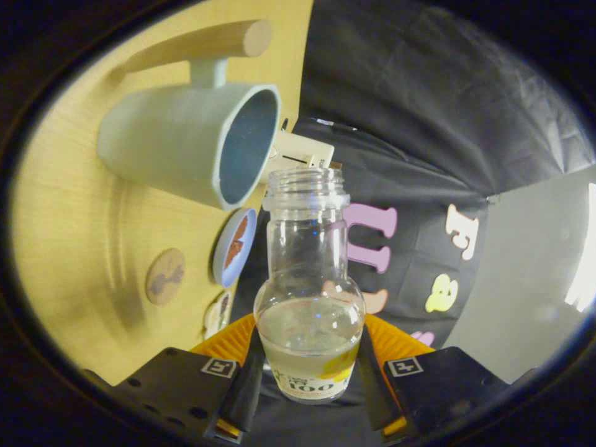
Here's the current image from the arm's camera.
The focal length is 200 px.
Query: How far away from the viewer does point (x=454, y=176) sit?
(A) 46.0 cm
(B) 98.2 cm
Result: (B)
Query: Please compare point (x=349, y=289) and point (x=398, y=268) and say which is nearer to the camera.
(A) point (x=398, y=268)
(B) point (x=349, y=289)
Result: (B)
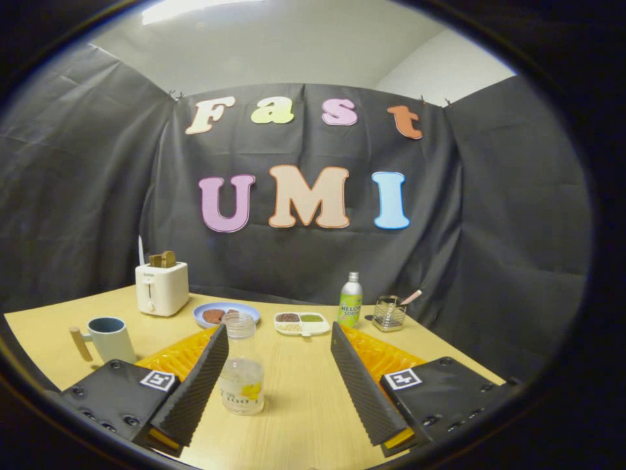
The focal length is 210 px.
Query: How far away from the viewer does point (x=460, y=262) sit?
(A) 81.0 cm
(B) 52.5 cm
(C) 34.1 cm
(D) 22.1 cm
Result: (A)
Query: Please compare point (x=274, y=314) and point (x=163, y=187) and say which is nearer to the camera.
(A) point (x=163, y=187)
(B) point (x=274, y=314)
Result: (B)
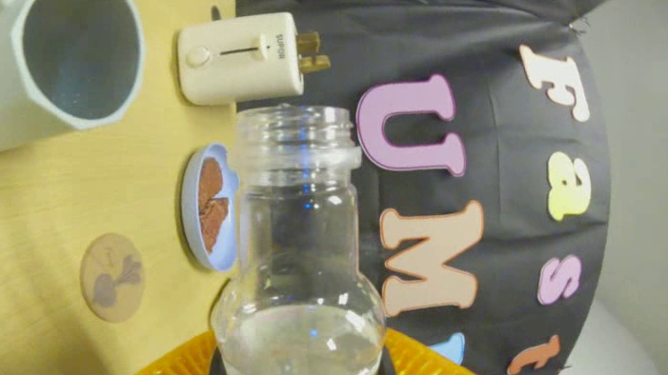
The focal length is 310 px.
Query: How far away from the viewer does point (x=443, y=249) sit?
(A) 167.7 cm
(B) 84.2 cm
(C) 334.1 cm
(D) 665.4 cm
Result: (B)
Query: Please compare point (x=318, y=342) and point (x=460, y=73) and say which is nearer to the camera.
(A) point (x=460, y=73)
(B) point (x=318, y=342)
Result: (B)
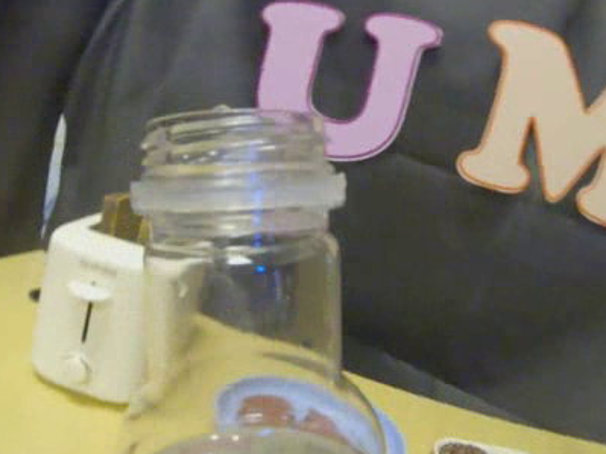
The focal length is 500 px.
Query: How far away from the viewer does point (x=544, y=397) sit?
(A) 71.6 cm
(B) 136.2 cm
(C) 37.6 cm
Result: (A)
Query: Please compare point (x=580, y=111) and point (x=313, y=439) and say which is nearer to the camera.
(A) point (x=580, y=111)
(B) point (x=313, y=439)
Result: (B)
